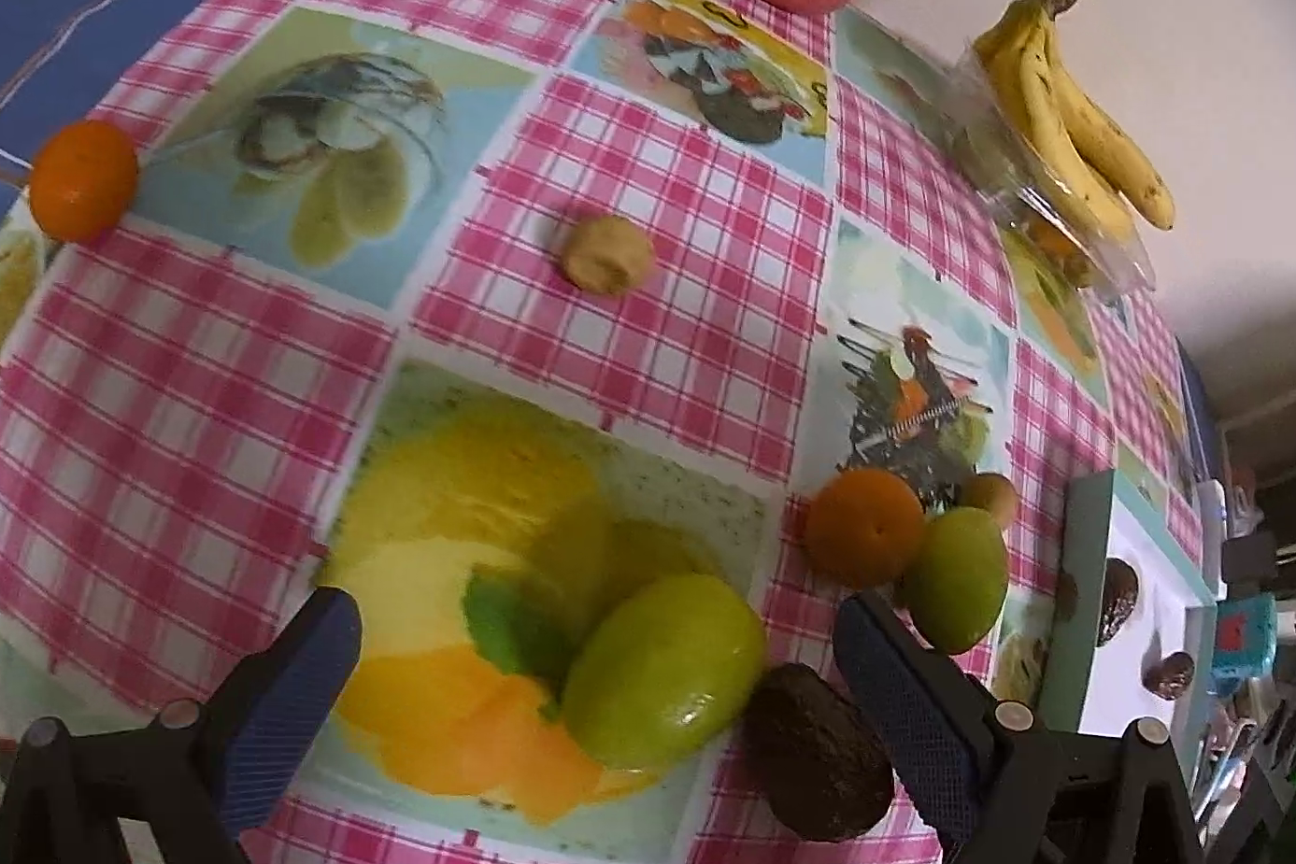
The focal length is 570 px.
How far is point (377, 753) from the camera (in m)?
0.12
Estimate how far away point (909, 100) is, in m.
0.28
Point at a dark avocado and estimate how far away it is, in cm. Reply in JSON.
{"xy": [818, 751], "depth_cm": 12.2}
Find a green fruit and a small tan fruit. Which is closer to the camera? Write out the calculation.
Green fruit: at (664, 671), depth ≈ 10.9 cm
Small tan fruit: at (604, 253), depth ≈ 15.2 cm
Depths: 10.9 < 15.2
Answer: green fruit
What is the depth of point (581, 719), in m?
0.11
